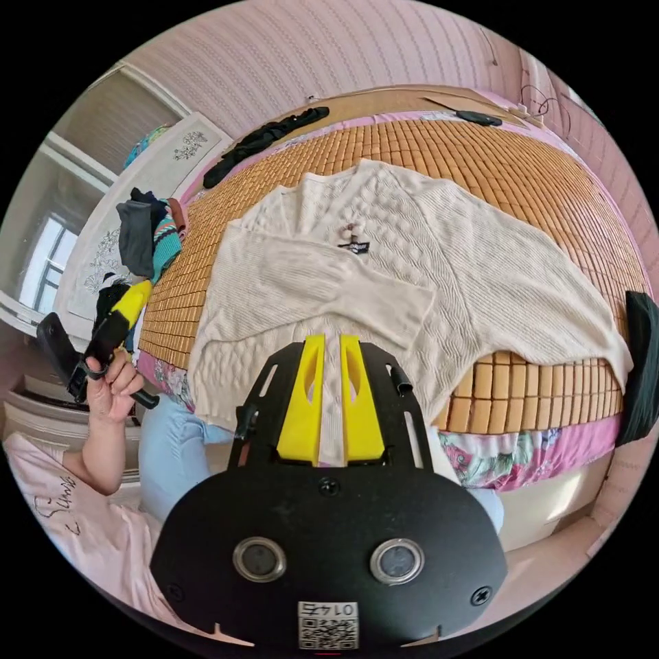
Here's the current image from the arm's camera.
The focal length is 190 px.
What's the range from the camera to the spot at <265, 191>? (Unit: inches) 17.5 inches
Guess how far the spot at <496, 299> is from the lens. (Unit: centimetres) 18.0 centimetres
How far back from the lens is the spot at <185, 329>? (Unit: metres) 0.412 metres
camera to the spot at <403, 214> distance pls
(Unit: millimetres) 253 millimetres
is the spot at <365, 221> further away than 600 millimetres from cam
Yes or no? No
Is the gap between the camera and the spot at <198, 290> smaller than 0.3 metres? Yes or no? No
